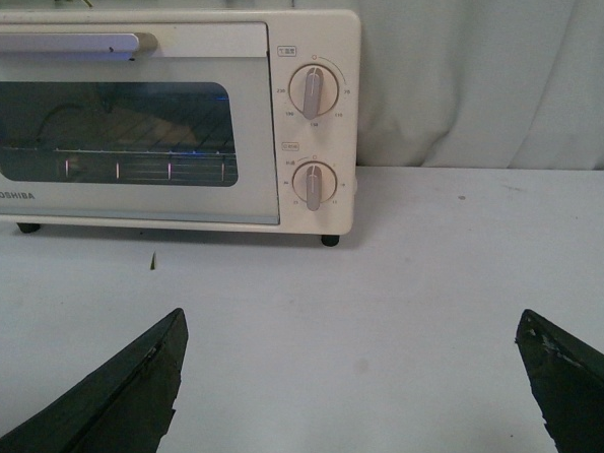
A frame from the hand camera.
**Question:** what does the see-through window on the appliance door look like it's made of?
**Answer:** glass

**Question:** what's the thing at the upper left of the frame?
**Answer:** a toaster oven

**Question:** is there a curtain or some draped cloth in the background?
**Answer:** Yes, pale fabric hangs along the back.

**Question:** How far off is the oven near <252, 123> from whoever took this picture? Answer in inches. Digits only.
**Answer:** 12.2

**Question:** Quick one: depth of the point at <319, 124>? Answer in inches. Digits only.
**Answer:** 11.9

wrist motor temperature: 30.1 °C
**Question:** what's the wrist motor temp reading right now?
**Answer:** The wrist motor is at 30.1 °C.

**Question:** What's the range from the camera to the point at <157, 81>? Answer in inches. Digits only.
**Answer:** 11.9

